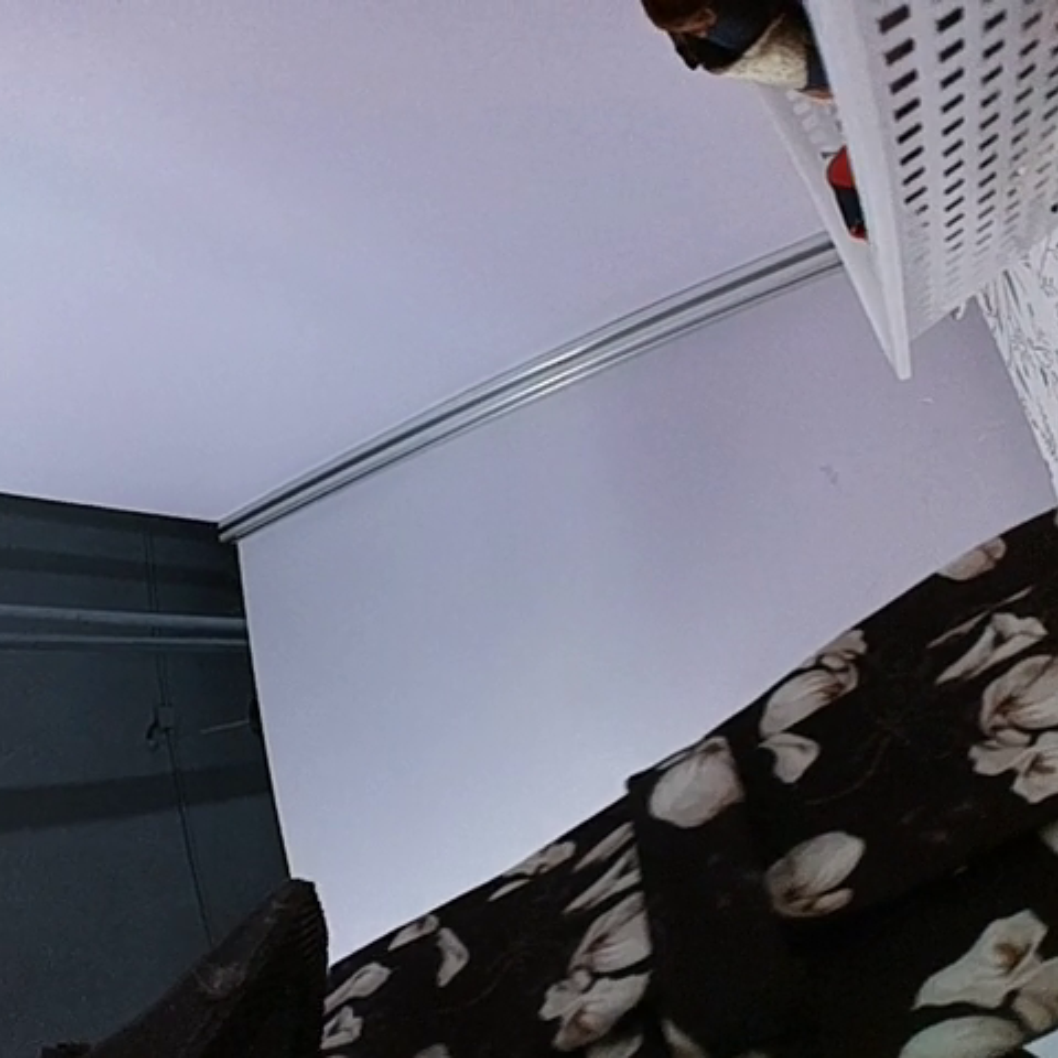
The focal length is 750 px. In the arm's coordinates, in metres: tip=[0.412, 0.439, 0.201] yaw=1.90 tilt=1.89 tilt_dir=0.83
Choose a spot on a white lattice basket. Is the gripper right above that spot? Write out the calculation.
White lattice basket: pixel (966, 100)
Where the gripper would land: (951, 851)
Gap right in the picture ≈ 0.026 m
Gap up in the picture ≈ -0.149 m, after correcting for the viewing angle (in raw pixels, the point is above the landing spot)
Picture right, in the arm's axes = (cos(yaw), sin(yaw)) = (cos(1.90), sin(1.90)) = (-0.323, 0.946)
Picture up, in the arm's axes = (-sin(yaw), cos(yaw)) = (-0.946, -0.323)
Move = gap right * picture right + gap up * picture up = 0.026 * (-0.323, 0.946) + (-0.149) * (-0.946, -0.323) = (0.133, 0.073) m
New position = tip + move = (0.412, 0.439) + (0.133, 0.073) = (0.545, 0.512) m
Length of the move = sqrt(0.133^2 + 0.073^2) = 0.152 m
Lined up (within 0.02 m)? 0.152 >= 0.02, so no
